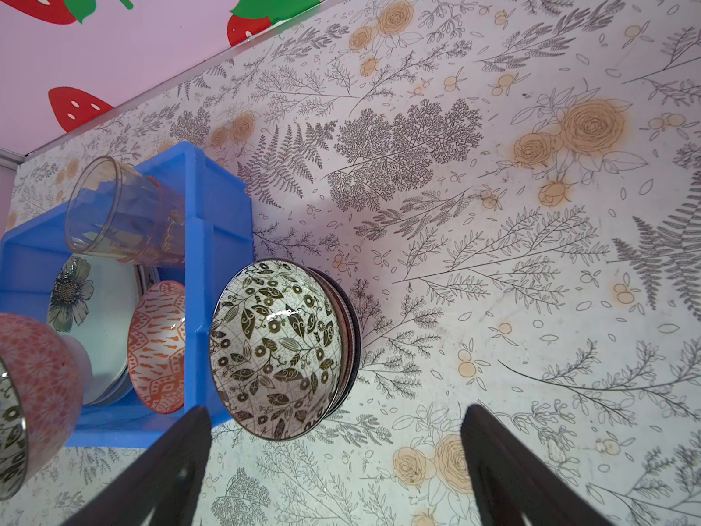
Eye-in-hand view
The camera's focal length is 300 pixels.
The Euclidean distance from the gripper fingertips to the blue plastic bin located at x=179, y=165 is 11.1 inches.
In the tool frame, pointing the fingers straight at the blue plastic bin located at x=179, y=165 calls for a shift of 5.9 inches to the left and 1.3 inches up.
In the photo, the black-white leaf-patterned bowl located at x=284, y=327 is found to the left of the gripper.
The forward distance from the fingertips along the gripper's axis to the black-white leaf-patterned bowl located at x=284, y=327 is 5.3 inches.
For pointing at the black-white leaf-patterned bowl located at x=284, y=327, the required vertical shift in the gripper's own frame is down.
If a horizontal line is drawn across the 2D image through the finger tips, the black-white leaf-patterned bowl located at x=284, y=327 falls above it.
